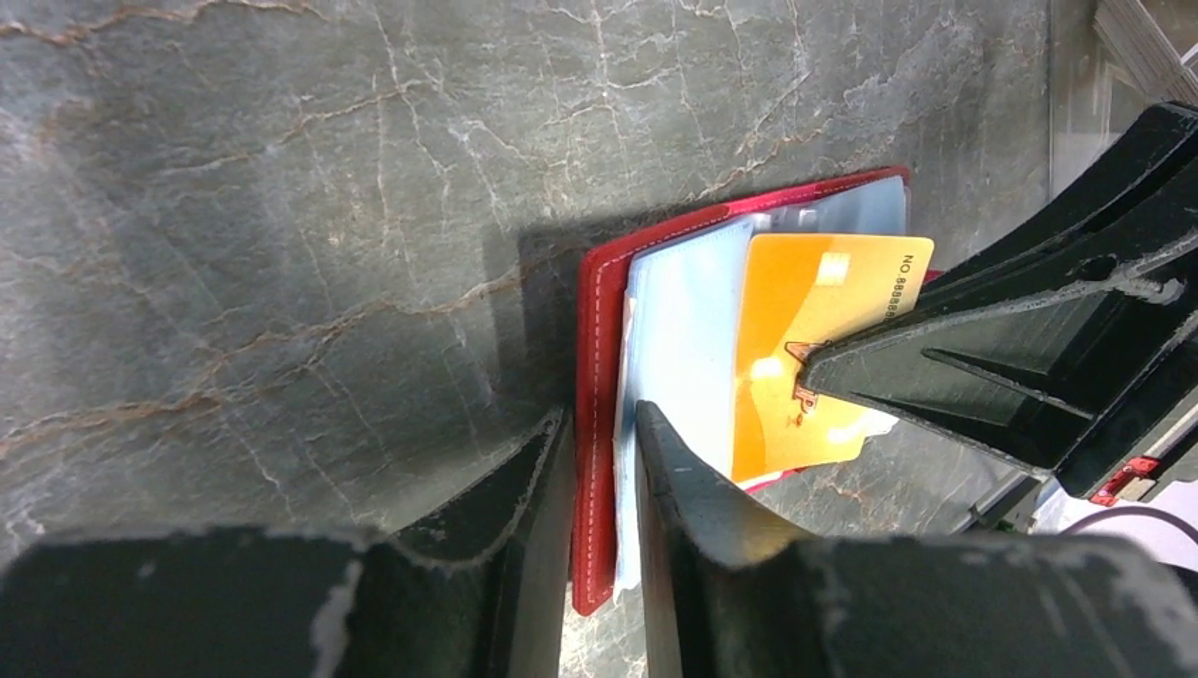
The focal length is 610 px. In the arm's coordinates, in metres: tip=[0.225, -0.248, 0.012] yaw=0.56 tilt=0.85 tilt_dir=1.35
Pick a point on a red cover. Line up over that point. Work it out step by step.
Red cover: pixel (605, 262)
Spot straight below the gripper: (600, 417)
Gap right in the image ≈ 0.001 m
Gap up in the image ≈ 0.038 m
Image right, in the arm's axes = (cos(yaw), sin(yaw)) = (cos(0.56), sin(0.56)) = (0.847, 0.531)
Image up, in the arm's axes = (-sin(yaw), cos(yaw)) = (-0.531, 0.847)
Move = gap right × image right + gap up × image up = 0.001 × (0.847, 0.531) + 0.038 × (-0.531, 0.847) = (-0.019, 0.033) m
Goal = tip + move = (0.225, -0.248) + (-0.019, 0.033) = (0.206, -0.215) m
Distance to move = √((-0.019)² + 0.033²) = 0.038 m
Lined up to begin with (within 0.02 m)? 0.038 ≥ 0.02, so no
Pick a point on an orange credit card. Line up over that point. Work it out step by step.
Orange credit card: pixel (829, 283)
Spot straight below the gripper: (600, 417)
Gap right in the image ≈ 0.075 m
Gap up in the image ≈ 0.025 m
Image right, in the arm's axes = (cos(yaw), sin(yaw)) = (cos(0.56), sin(0.56)) = (0.847, 0.531)
Image up, in the arm's axes = (-sin(yaw), cos(yaw)) = (-0.531, 0.847)
Move = gap right × image right + gap up × image up = 0.075 × (0.847, 0.531) + 0.025 × (-0.531, 0.847) = (0.050, 0.061) m
Goal = tip + move = (0.225, -0.248) + (0.050, 0.061) = (0.275, -0.187) m
Distance to move = √(0.050² + 0.061²) = 0.079 m
Lined up to begin with (within 0.02 m)? 0.079 ≥ 0.02, so no
